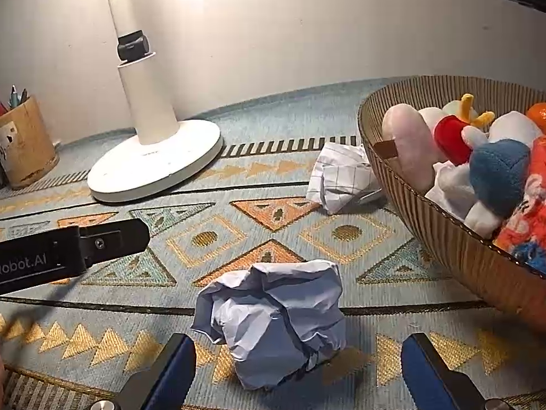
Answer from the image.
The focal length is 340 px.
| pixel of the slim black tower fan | Not in the image |
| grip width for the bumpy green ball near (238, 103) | Not in view |
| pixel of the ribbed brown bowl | (503, 267) |
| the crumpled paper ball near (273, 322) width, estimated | 6.5cm |
